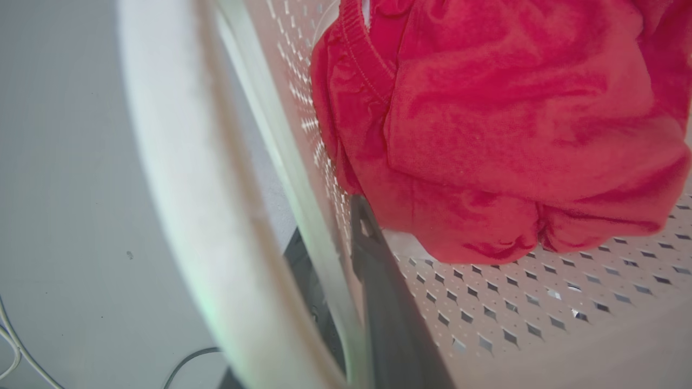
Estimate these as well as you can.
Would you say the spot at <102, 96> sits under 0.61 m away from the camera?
yep
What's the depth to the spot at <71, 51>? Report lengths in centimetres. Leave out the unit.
37.9
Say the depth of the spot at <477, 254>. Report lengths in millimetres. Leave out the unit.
200
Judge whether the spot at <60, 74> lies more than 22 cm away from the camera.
yep
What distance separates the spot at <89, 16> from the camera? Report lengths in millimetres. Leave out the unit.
373
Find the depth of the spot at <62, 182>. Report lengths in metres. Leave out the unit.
0.388
